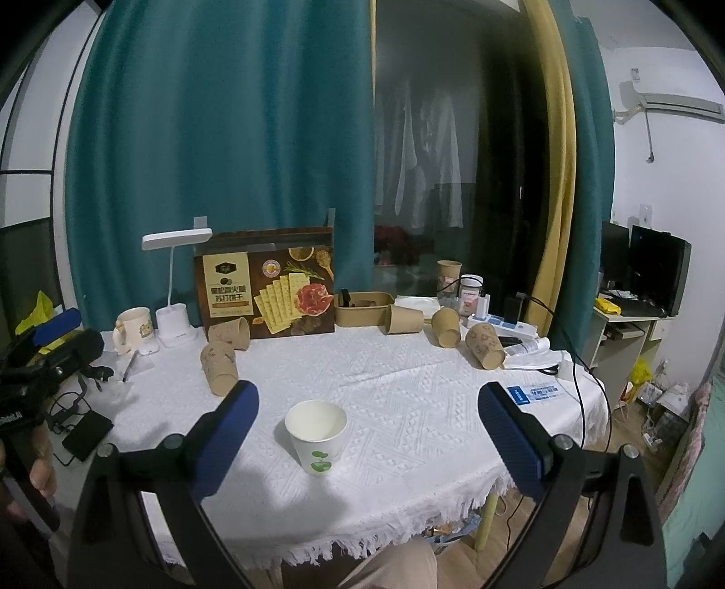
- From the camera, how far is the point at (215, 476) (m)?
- Estimated at 0.066 m.
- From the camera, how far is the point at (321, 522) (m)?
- Estimated at 0.241 m.
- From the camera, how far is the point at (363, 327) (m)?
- Estimated at 0.740 m.
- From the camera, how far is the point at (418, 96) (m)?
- Estimated at 1.014 m.
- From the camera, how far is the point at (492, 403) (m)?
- Estimated at 0.096 m.
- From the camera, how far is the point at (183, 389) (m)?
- Estimated at 0.437 m.
